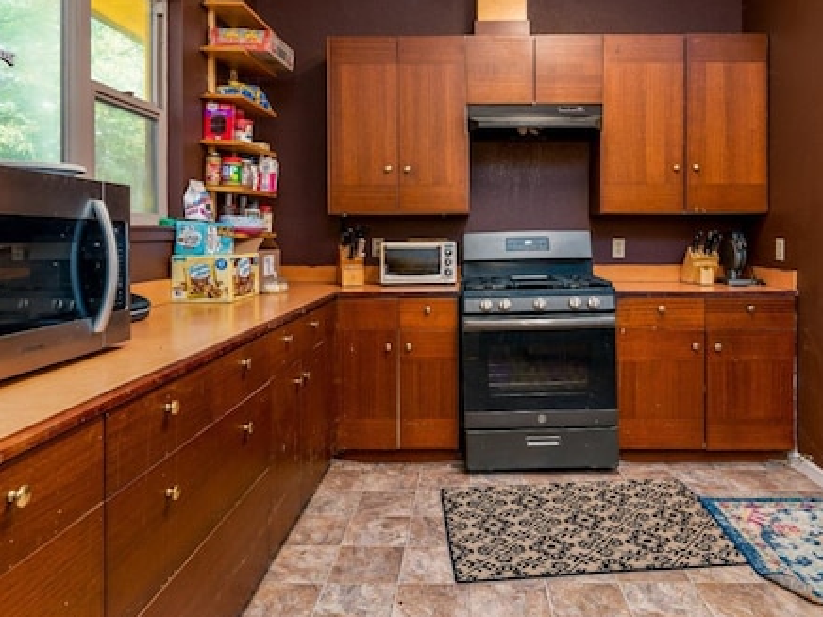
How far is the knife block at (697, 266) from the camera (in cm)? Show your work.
Endpoints: (680, 269), (720, 269)
Real size ≈ 23.1 cm
Size in pixels = 720 - 680 = 40 px
Focal length ≈ 610 px
Depth = focal length × real size / size in pixels = 610 × 23.1 / 40 = 352.3 cm
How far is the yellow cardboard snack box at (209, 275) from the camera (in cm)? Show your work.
Endpoints: (170, 278), (258, 278)
Real size ≈ 36.0 cm
Size in pixels = 258 - 170 = 88 px
Depth = focal length × real size / size in pixels = 610 × 36.0 / 88 = 249.5 cm
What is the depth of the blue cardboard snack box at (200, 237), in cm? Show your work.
Endpoints: (174, 237), (233, 237)
Real size ≈ 25.5 cm
Size in pixels = 233 - 174 = 59 px
Depth = focal length × real size / size in pixels = 610 × 25.5 / 59 = 263.6 cm
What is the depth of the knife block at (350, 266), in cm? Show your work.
Endpoints: (349, 246), (350, 288)
Real size ≈ 23.3 cm
Size in pixels = √((350 - 349)² + (288 - 246)²) = 42 px
Depth = focal length × real size / size in pixels = 610 × 23.3 / 42 = 338.4 cm
